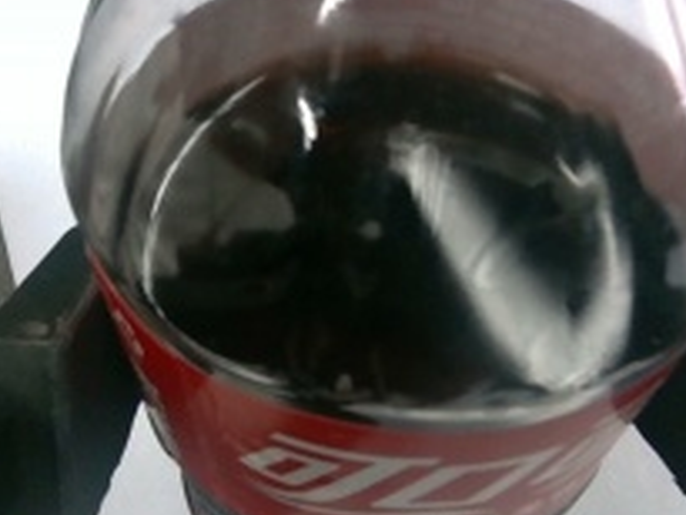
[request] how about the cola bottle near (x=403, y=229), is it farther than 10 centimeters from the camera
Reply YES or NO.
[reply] NO
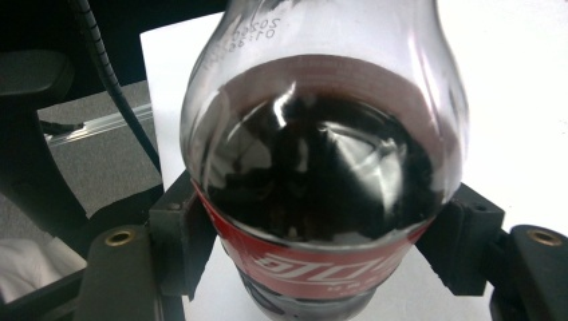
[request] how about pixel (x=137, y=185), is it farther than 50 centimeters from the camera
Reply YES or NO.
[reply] YES
